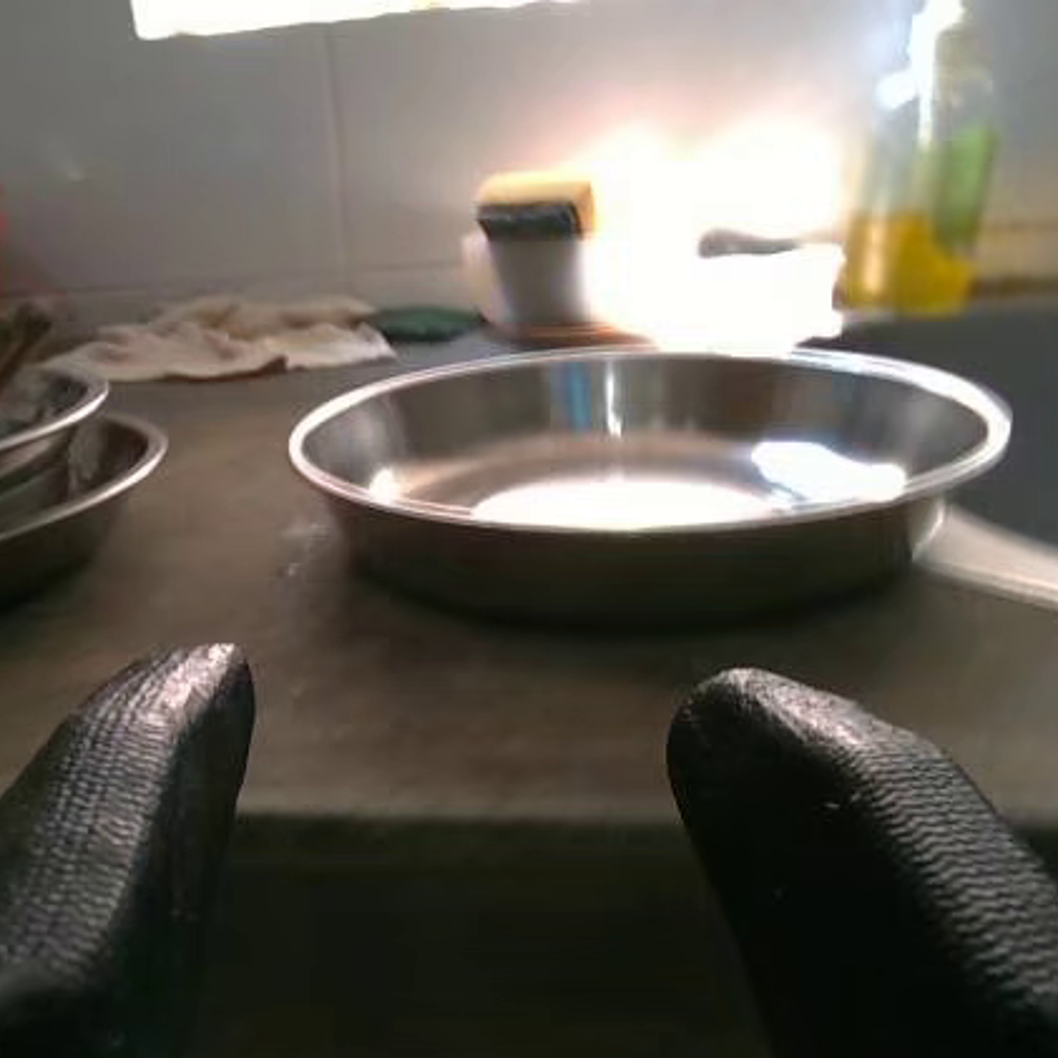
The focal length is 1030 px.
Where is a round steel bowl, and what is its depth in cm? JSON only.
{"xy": [604, 488], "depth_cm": 32.3}
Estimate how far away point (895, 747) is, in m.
0.076
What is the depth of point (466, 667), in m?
0.229
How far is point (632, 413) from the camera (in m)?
0.355
